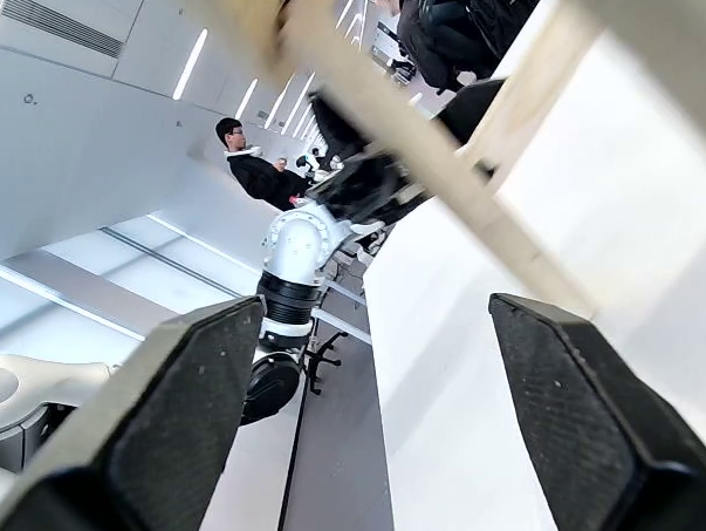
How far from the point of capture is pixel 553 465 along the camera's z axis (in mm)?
67

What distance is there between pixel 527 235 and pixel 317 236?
6.90 inches

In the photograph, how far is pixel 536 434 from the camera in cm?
7.4

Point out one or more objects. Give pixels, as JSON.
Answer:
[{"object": "crossbar", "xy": [413, 129]}]

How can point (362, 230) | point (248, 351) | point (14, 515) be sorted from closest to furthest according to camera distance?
point (14, 515) → point (248, 351) → point (362, 230)

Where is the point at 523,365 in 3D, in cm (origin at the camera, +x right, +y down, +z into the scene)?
(4.0, 2.3, 8.0)

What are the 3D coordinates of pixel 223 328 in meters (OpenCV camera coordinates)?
(-0.028, 0.014, 0.078)

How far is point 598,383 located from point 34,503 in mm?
79

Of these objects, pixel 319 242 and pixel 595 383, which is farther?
pixel 319 242

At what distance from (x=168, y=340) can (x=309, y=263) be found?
0.264m

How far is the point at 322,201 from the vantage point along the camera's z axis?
1.013ft

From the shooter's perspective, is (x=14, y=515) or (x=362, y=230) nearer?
(x=14, y=515)

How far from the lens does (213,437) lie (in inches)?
2.86

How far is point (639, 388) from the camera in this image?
5.4cm

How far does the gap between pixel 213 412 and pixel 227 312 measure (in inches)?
0.85

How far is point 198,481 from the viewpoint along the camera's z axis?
6.7 centimetres

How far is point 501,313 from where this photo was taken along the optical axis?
9.3 cm

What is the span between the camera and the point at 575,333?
0.210 feet
